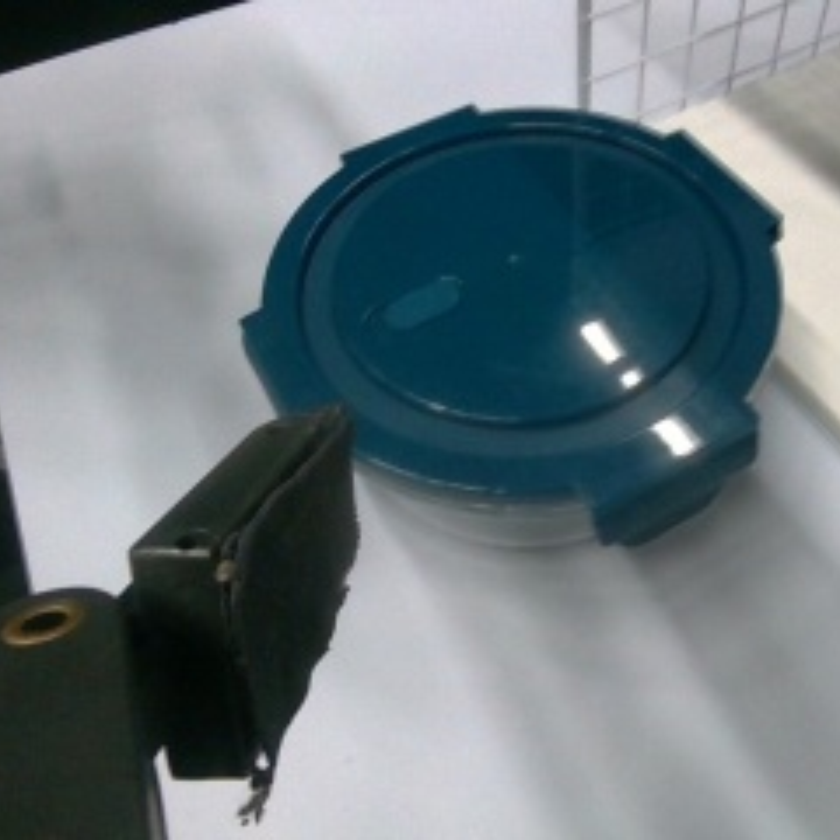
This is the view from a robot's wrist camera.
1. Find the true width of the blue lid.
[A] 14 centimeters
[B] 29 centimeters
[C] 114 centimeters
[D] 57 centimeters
[A] 14 centimeters
